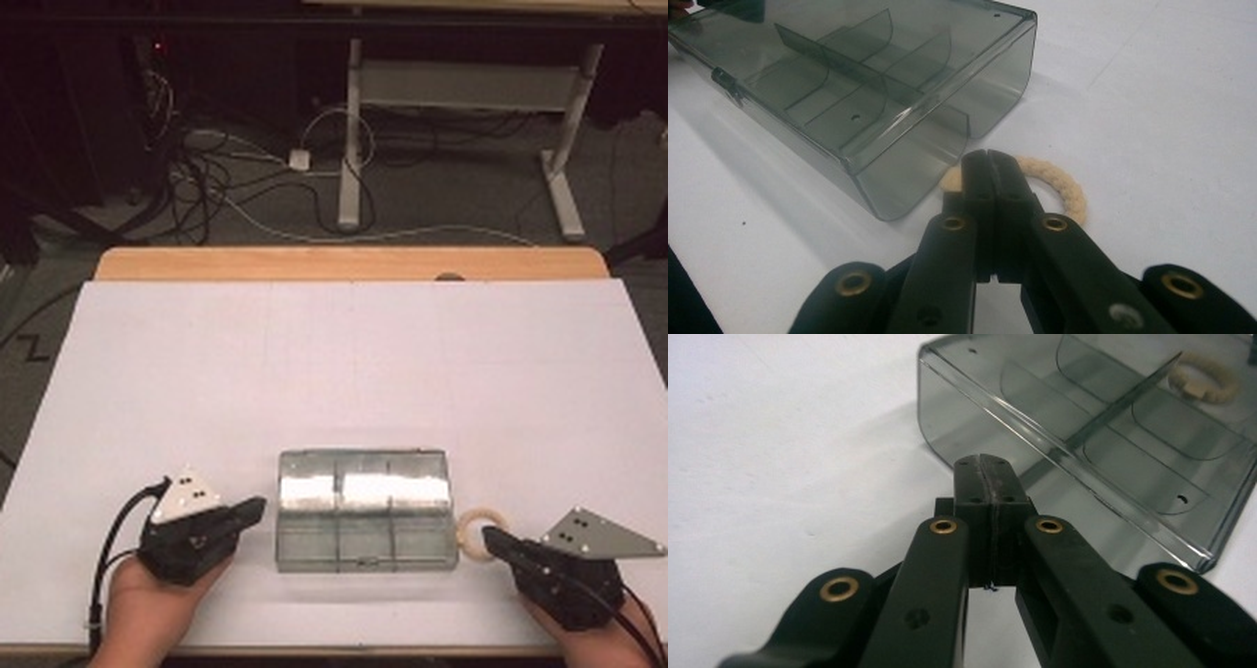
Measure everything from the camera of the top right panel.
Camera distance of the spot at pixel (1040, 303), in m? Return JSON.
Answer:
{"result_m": 0.065}
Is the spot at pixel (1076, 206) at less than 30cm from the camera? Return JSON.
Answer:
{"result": true}
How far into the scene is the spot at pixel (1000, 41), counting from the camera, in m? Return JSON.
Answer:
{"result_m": 0.140}
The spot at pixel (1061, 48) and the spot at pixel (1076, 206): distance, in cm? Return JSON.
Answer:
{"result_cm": 13.7}
